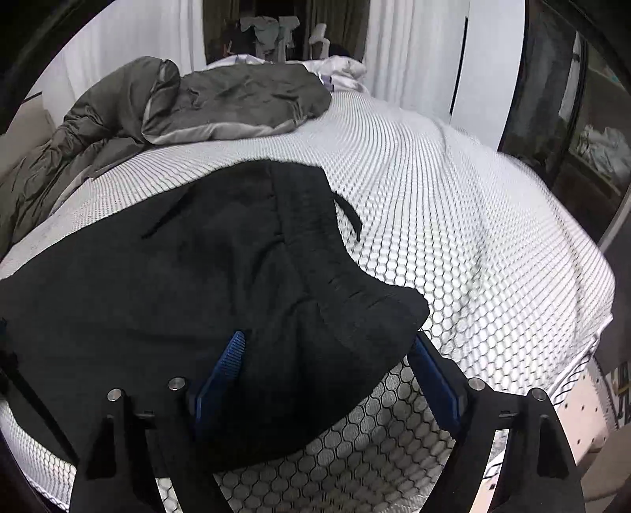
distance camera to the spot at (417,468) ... 8.8 cm.
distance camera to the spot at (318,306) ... 13.2 cm.
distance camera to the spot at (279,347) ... 11.9 cm.
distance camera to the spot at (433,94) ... 129.6 cm.
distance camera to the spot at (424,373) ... 9.4 cm.
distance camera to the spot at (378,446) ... 9.8 cm.
